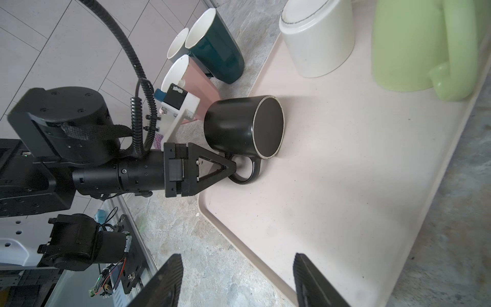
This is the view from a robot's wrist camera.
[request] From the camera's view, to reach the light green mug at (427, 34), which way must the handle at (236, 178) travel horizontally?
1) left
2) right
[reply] 2
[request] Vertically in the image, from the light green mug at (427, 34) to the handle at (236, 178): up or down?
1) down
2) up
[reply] 1
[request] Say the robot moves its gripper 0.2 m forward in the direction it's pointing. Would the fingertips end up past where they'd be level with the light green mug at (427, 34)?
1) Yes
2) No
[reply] 1
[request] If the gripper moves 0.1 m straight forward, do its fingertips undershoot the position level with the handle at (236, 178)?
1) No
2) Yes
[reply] 2
